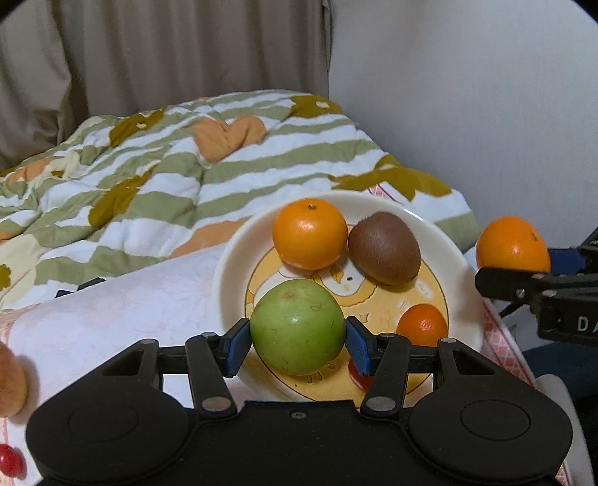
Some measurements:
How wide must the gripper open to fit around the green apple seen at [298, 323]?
Around 4.8 centimeters, I'd say.
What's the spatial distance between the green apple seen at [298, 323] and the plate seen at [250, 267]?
About 10.1 centimeters.
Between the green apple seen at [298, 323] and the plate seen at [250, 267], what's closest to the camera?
The green apple, I think.
